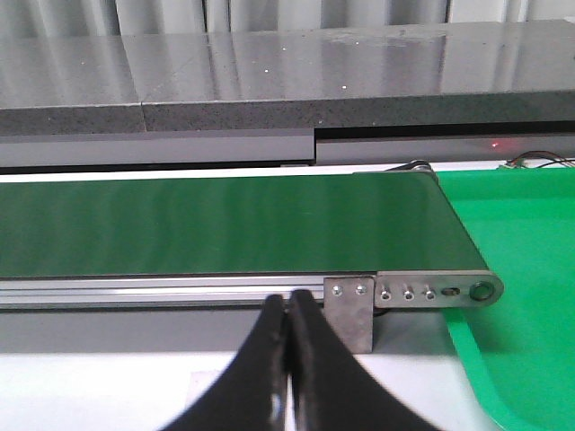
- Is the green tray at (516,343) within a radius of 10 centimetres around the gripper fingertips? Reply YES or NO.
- NO
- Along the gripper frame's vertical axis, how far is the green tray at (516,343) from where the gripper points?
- 13.4 centimetres down
